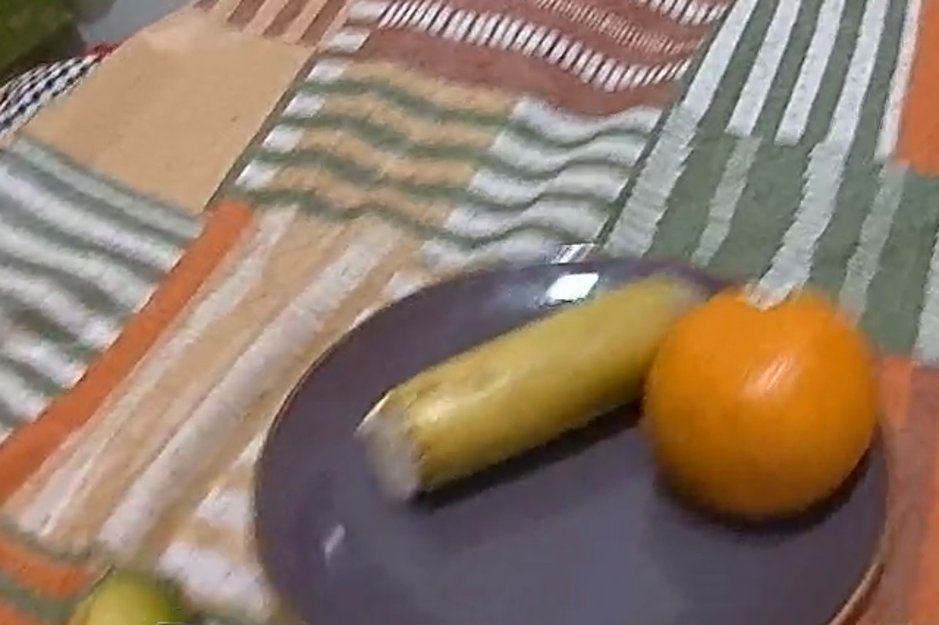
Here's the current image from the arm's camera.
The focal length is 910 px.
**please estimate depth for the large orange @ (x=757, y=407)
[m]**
0.232

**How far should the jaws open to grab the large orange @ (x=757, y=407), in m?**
0.065

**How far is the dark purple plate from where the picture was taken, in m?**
0.243

